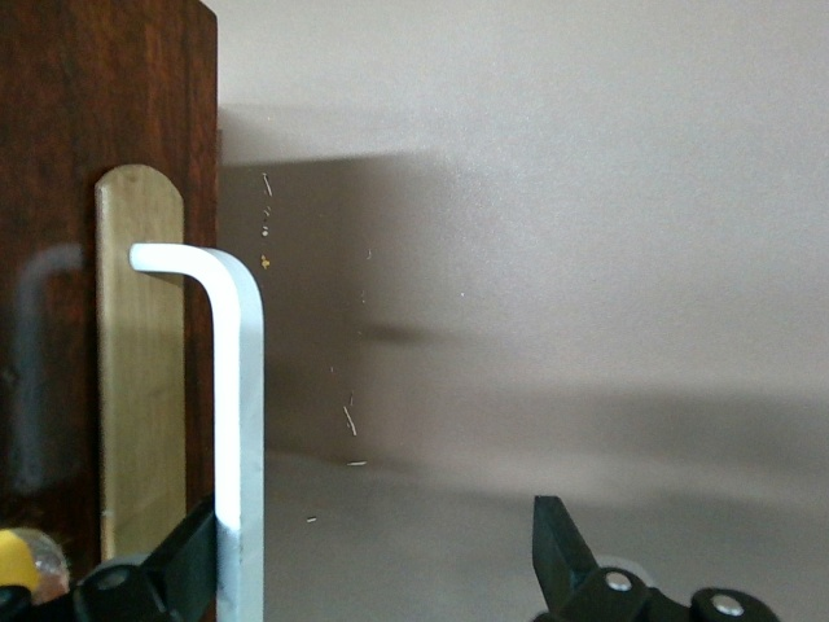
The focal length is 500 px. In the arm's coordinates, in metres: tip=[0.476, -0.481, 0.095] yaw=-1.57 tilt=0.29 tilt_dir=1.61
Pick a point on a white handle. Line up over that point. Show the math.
White handle: at (231, 288)
Going straight down, the gripper lands at: (455, 414)
Error right in the picture: about -0.026 m
Error up in the picture: about 0.073 m
Picture right, in the arm's axes = (cos(yaw), sin(yaw)) = (cos(-1.57), sin(-1.57)) = (0.001, -1.000)
Picture up, in the arm's axes = (-sin(yaw), cos(yaw)) = (1.000, 0.001)
Move = error right * picture right + error up * picture up = -0.026 * (0.001, -1.000) + 0.073 * (1.000, 0.001) = (0.073, 0.026) m
Goal = tip + move = (0.476, -0.481) + (0.073, 0.026) = (0.549, -0.455) m
Length of the move = sqrt(0.073^2 + 0.026^2) = 0.077 m
Lined up already (within 0.02 m)? 0.077 >= 0.02, so no
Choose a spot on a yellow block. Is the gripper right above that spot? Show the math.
Yellow block: at (23, 569)
Going straight down, the gripper lands at: (455, 414)
Error right in the picture: about -0.071 m
Error up in the picture: about 0.006 m (as if seen from straight overhead; perspective puts the point's pixel below the landing spot)
Picture right, in the arm's axes = (cos(yaw), sin(yaw)) = (cos(-1.57), sin(-1.57)) = (0.001, -1.000)
Picture up, in the arm's axes = (-sin(yaw), cos(yaw)) = (1.000, 0.001)
Move = error right * picture right + error up * picture up = -0.071 * (0.001, -1.000) + 0.006 * (1.000, 0.001) = (0.006, 0.071) m
Goal = tip + move = (0.476, -0.481) + (0.006, 0.071) = (0.482, -0.410) m
Length of the move = sqrt(0.006^2 + 0.071^2) = 0.071 m
Lined up (within 0.02 m)? 0.071 >= 0.02, so no
